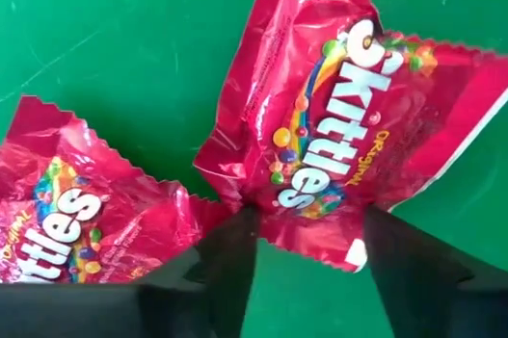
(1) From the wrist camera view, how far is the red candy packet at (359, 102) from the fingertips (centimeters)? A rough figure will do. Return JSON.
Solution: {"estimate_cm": 5}
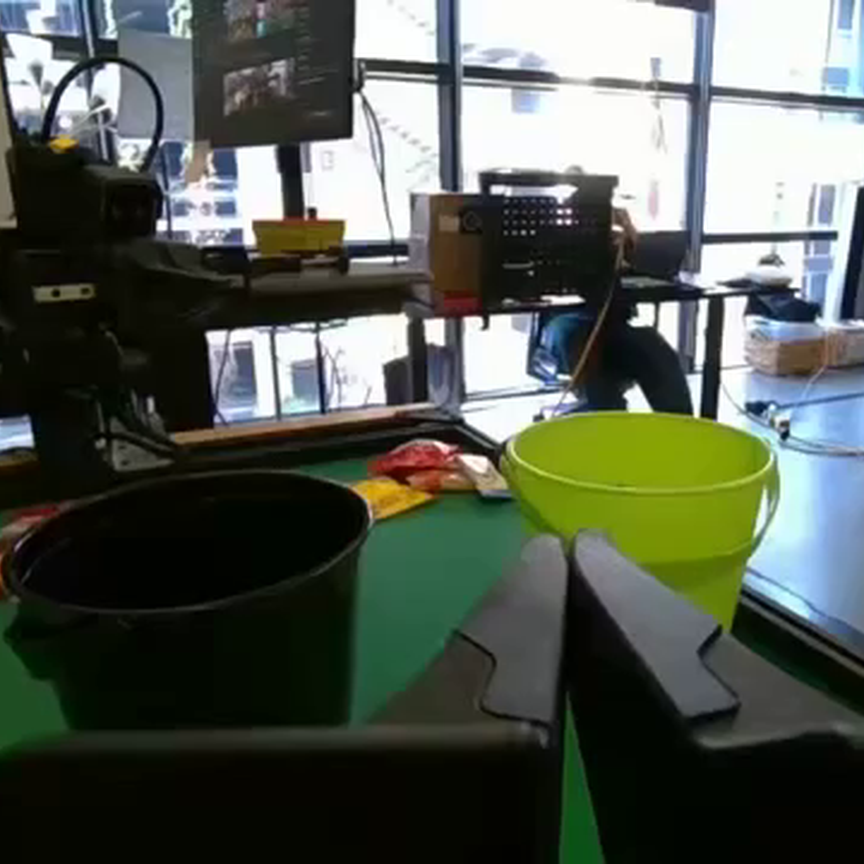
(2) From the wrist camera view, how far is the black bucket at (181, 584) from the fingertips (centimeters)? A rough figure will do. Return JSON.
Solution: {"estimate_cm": 34}
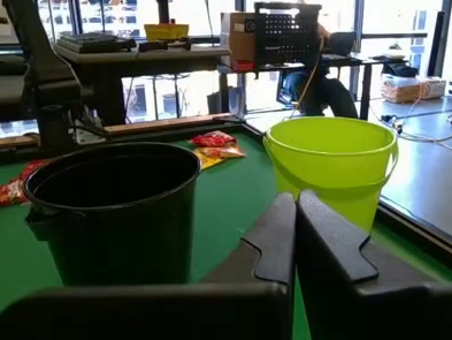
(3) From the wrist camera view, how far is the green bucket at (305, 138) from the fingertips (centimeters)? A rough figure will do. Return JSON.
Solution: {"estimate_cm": 38}
